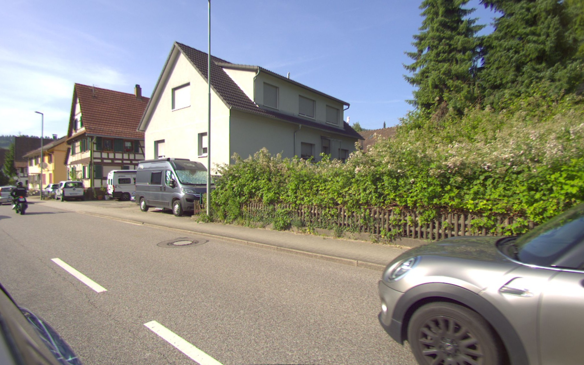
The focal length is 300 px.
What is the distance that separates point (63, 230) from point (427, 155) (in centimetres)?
1175

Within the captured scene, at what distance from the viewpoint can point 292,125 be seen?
729 inches

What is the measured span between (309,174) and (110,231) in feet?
23.0

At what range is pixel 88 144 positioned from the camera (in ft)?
90.9

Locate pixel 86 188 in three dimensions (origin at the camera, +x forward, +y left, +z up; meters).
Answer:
(28.22, 18.67, -0.66)

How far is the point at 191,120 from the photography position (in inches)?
658

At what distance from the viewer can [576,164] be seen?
4.66 m

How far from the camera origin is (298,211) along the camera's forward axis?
8341 millimetres

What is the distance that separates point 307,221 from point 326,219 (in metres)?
0.64

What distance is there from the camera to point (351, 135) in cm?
2389

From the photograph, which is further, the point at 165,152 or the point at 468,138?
the point at 165,152

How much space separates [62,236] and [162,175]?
4945 millimetres

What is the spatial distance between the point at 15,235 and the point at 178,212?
5.05 meters

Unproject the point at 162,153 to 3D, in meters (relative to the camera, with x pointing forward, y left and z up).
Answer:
(19.30, 7.94, 1.73)

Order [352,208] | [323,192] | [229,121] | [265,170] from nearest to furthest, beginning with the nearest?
[352,208] < [323,192] < [265,170] < [229,121]

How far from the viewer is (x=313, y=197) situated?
815cm

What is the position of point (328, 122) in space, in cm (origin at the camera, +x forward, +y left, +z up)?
(2239, -304, 421)

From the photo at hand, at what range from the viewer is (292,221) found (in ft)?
27.8

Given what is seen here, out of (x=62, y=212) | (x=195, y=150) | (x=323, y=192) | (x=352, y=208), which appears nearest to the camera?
(x=352, y=208)

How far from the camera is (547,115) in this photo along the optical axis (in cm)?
1038

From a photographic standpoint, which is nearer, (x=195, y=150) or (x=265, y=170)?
(x=265, y=170)

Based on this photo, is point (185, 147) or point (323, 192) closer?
point (323, 192)

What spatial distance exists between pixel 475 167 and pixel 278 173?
5.36 metres
